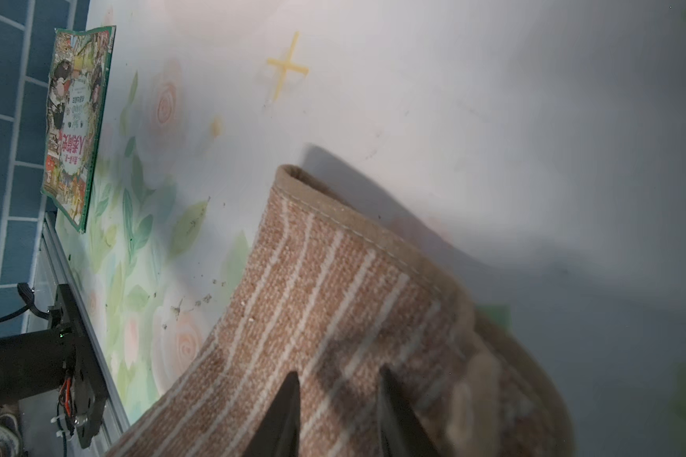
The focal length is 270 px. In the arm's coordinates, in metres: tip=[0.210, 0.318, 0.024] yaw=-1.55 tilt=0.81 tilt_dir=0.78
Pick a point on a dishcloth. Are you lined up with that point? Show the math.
Dishcloth: pixel (318, 302)
Spot straight below the gripper: (335, 375)
Error right in the image ≈ -0.006 m
Error up in the image ≈ 0.024 m
Image right, in the arm's axes = (cos(yaw), sin(yaw)) = (cos(-1.55), sin(-1.55)) = (0.021, -1.000)
Image up, in the arm's axes = (-sin(yaw), cos(yaw)) = (1.000, 0.021)
Move = error right × image right + error up × image up = -0.006 × (0.021, -1.000) + 0.024 × (1.000, 0.021) = (0.024, 0.007) m
New position = tip + move = (0.210, 0.318) + (0.024, 0.007) = (0.234, 0.325) m
Distance to move = √(0.024² + 0.007²) = 0.025 m
Lined up (within 0.02 m)? 0.025 ≥ 0.02, so no
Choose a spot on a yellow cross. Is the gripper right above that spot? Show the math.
Yellow cross: pixel (286, 66)
Spot straight below the gripper: (335, 375)
Error right in the image ≈ -0.034 m
Error up in the image ≈ 0.129 m
Image right, in the arm's axes = (cos(yaw), sin(yaw)) = (cos(-1.55), sin(-1.55)) = (0.021, -1.000)
Image up, in the arm's axes = (-sin(yaw), cos(yaw)) = (1.000, 0.021)
Move = error right × image right + error up × image up = -0.034 × (0.021, -1.000) + 0.129 × (1.000, 0.021) = (0.128, 0.037) m
New position = tip + move = (0.210, 0.318) + (0.128, 0.037) = (0.338, 0.355) m
Distance to move = √(0.128² + 0.037²) = 0.133 m
Lined up (within 0.02 m)? 0.133 ≥ 0.02, so no
